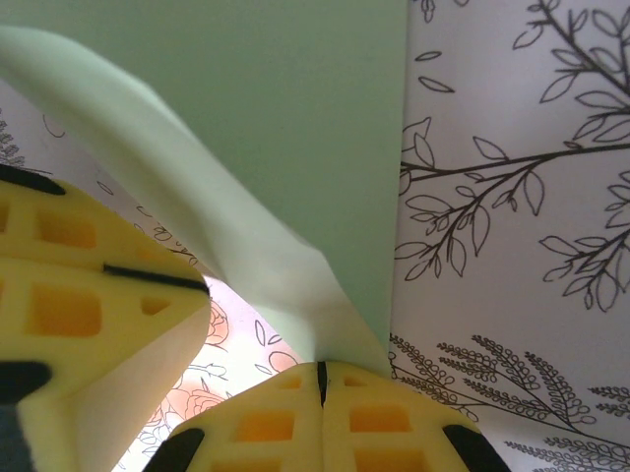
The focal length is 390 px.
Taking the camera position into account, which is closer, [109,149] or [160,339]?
[160,339]

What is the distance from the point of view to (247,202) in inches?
3.24

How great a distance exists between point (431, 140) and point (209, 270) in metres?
0.06

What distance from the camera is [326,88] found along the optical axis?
6.7cm

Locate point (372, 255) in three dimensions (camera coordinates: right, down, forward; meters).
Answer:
(0.011, 0.004, 0.076)

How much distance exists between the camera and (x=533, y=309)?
0.07m

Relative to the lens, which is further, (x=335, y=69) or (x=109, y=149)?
(x=109, y=149)

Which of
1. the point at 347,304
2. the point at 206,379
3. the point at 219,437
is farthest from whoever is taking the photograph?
the point at 206,379

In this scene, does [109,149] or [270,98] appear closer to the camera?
[270,98]

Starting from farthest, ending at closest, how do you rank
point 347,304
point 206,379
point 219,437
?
point 206,379 → point 347,304 → point 219,437

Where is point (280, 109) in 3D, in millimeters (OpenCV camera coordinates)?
(-7, -24, 72)

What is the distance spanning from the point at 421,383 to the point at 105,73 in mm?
99

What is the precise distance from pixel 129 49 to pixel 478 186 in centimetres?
7.6

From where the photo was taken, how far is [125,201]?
10.0 cm

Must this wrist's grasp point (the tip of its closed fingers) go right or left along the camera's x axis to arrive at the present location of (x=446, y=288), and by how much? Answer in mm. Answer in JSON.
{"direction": "right", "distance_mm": 23}

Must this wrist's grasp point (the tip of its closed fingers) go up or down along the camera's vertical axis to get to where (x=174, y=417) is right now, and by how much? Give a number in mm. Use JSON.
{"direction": "down", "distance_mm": 27}

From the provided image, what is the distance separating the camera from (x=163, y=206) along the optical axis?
0.09 meters

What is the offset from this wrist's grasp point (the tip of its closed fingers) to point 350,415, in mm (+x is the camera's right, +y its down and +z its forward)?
(5, -4, -26)

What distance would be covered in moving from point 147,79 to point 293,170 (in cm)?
3.9

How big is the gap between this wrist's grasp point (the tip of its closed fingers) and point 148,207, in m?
0.06

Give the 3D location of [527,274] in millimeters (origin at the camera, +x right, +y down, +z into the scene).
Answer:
(36, 7, 66)

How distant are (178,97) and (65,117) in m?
0.04

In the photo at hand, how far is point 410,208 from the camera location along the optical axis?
7.0 centimetres

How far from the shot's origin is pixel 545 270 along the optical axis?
64 mm

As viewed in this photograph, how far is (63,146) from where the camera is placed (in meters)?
0.10

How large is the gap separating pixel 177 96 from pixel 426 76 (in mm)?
51

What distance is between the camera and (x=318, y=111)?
69mm
